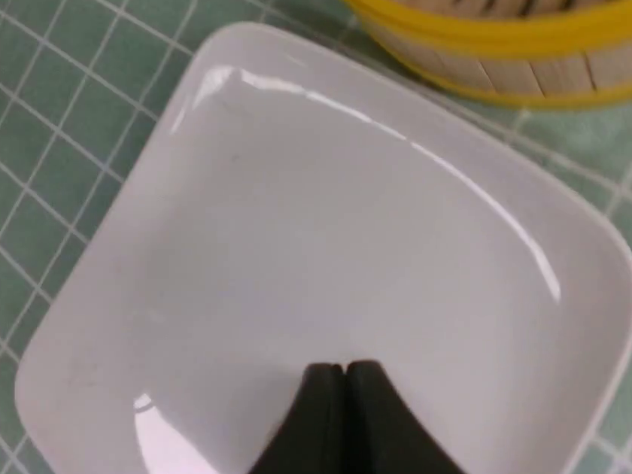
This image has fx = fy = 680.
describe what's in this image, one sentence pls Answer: A white dish with rounded corners sits on a green surface with a pale grid pattern, with part of a yellow-rimmed container at the top right and a dark gripper at the bottom edge.
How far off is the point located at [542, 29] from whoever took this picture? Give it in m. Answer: ~0.232 meters
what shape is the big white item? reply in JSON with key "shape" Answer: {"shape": "rounded square"}
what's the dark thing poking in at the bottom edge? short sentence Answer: It looks like the tip of the gripper.
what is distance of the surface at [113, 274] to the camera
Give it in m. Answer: ~0.382 meters
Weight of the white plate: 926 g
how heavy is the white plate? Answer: 926 g
